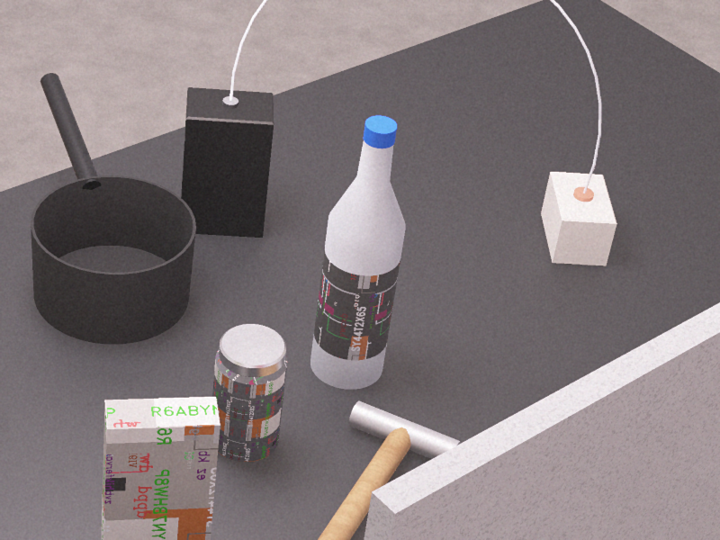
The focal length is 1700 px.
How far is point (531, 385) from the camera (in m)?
1.779
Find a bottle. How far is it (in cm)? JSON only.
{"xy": [360, 269], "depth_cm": 164.6}
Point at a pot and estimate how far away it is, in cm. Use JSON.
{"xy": [109, 243], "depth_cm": 187.6}
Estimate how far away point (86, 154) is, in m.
1.843
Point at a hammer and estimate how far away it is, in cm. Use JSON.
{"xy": [382, 463], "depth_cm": 162.8}
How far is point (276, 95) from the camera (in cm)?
216.2
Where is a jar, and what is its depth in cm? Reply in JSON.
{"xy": [249, 391], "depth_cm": 157.8}
